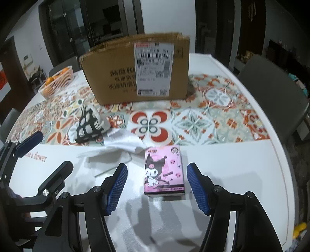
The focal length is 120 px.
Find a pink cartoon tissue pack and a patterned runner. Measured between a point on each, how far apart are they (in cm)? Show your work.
Pink cartoon tissue pack: at (164, 170), depth: about 15.4 cm
Patterned runner: at (213, 120), depth: about 23.5 cm
Offset across the image: about 13.6 cm
Depth offset = 23.5 - 15.4 = 8.1 cm
Straight-line distance = sqrt(offset across the image^2 + depth offset^2) = sqrt(13.6^2 + 8.1^2) = 15.8 cm
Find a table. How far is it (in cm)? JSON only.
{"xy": [223, 174], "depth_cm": 16.6}
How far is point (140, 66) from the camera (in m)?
0.212
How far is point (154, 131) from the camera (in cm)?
23.3
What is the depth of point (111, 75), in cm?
22.4
